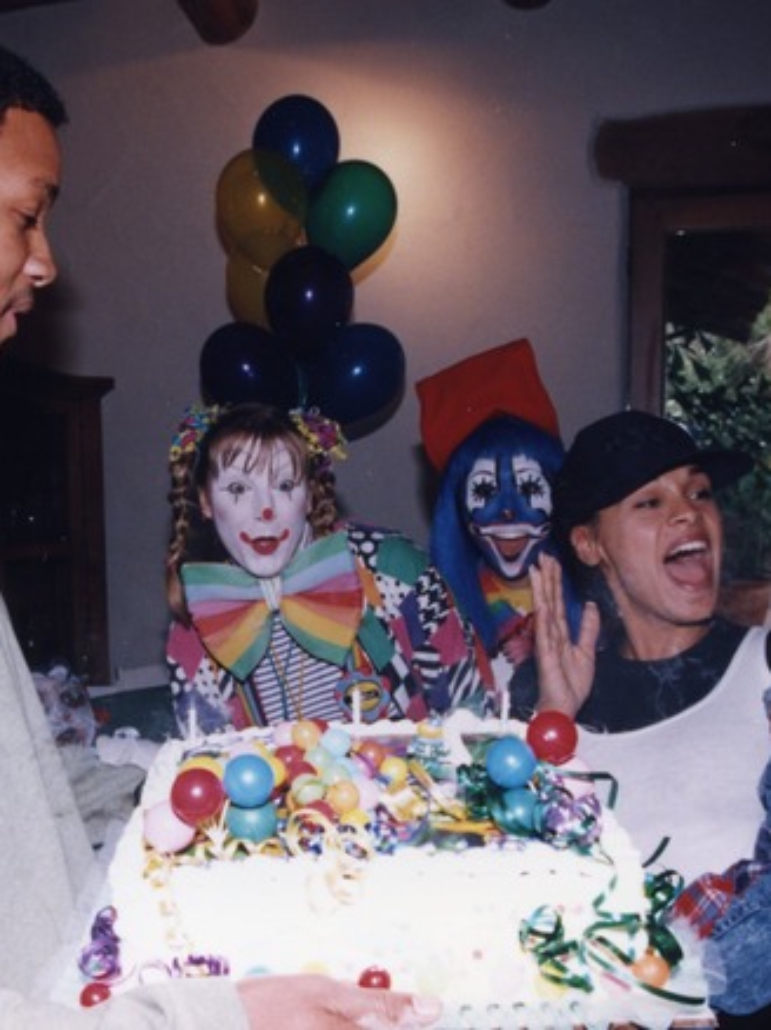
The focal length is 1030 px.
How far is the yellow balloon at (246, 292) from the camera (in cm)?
465.2
